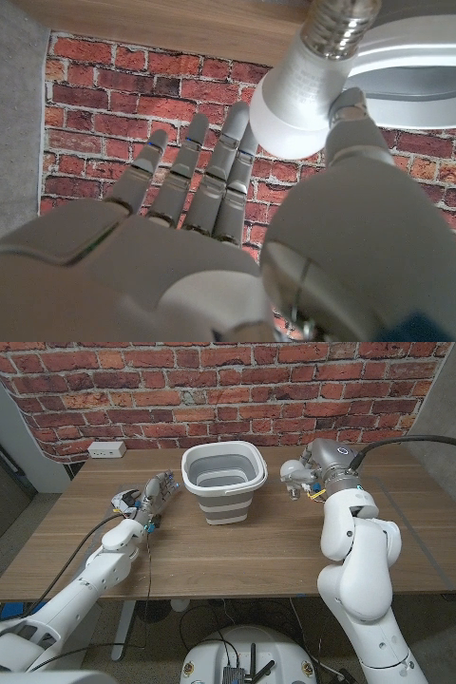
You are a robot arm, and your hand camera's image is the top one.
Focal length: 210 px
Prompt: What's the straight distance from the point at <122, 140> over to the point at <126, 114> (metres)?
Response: 0.081 m

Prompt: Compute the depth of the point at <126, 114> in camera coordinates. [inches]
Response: It's about 27.8 in away.

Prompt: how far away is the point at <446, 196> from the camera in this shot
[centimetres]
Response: About 70.8 cm from the camera.

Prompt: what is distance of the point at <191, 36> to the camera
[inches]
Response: I'd estimate 23.1 in.

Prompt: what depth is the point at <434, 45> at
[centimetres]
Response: Looks like 16.8 cm.

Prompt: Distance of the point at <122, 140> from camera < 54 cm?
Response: Nope

